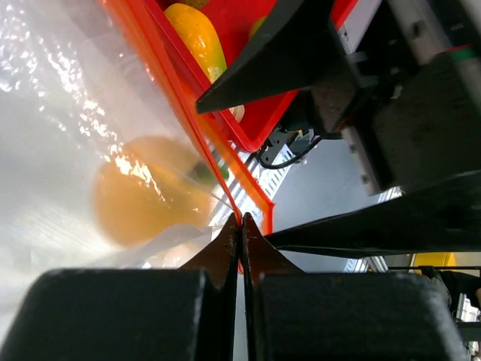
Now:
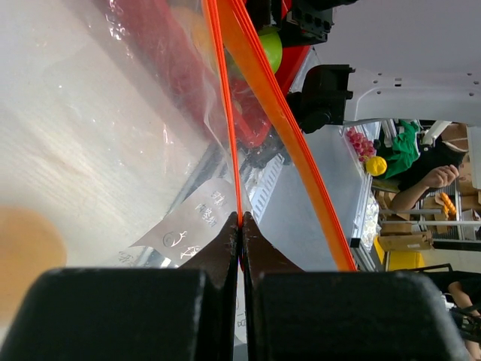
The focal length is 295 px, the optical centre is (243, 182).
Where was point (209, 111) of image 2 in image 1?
hidden
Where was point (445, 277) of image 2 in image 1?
[472, 281]
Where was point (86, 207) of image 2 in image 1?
[69, 207]
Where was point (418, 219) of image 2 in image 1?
hidden
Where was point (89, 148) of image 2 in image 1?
[75, 149]
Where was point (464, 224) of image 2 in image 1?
out of view
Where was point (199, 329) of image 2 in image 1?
on the gripper
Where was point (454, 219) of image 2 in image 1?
out of view
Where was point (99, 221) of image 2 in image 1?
[83, 220]
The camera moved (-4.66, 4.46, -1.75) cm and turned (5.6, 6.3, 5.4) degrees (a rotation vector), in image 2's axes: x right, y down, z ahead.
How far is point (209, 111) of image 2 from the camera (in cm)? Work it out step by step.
Same point in image 1: hidden, so can't triangulate
Estimated depth ≈ 41.9 cm
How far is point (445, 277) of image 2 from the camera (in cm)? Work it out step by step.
Same point in image 1: (472, 281)
Lens distortion: small
With the camera's turn undone = (472, 281) rotated by (-5.6, -6.3, -5.4) degrees = (439, 285)
Disparity in y = 285 - 277 = 8 px, too small to triangulate
Estimated depth ≈ 220.0 cm
